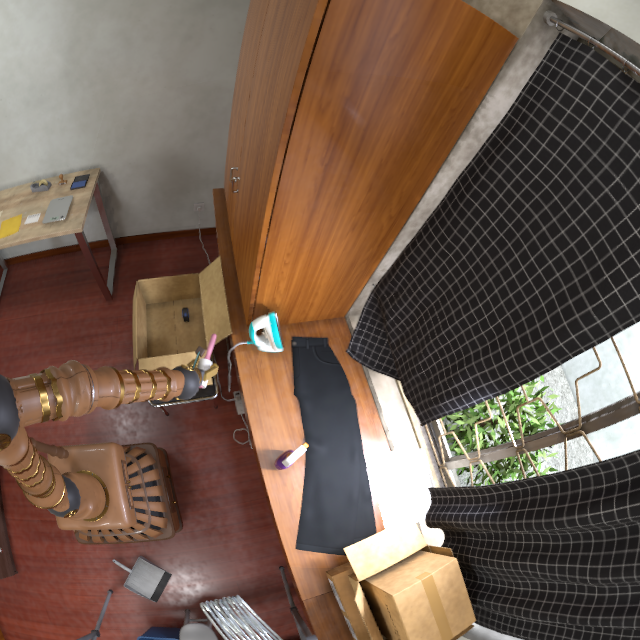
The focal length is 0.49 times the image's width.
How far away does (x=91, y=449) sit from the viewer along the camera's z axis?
37.96 inches

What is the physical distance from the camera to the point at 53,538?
1104mm

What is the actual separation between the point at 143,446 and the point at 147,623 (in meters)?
1.20

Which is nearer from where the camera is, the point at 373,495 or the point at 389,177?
the point at 389,177

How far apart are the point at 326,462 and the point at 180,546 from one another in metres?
1.16

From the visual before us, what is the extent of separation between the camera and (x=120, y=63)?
1.07 m

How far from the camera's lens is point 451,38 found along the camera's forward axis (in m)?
0.43

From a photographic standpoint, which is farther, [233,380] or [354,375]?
[233,380]

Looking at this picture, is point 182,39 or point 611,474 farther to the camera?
point 182,39

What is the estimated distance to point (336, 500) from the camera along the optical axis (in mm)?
1078

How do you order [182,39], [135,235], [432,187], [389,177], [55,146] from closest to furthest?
[389,177], [432,187], [182,39], [55,146], [135,235]

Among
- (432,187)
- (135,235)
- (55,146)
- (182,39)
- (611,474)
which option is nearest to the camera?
(611,474)

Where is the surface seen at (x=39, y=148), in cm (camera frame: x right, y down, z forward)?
(-180.0, -110.0, 123.2)

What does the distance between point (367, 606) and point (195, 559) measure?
1174 millimetres

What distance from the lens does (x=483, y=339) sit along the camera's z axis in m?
0.81

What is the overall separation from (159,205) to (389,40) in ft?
7.10

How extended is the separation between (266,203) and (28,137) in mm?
1921

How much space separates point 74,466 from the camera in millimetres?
901

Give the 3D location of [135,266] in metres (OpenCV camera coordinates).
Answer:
(-1.468, -0.426, 2.193)

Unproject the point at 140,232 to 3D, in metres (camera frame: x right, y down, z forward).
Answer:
(-1.476, -0.720, 2.239)

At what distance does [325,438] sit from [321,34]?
4.147 ft

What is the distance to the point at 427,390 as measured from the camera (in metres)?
1.06

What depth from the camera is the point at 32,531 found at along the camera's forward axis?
1.06 metres
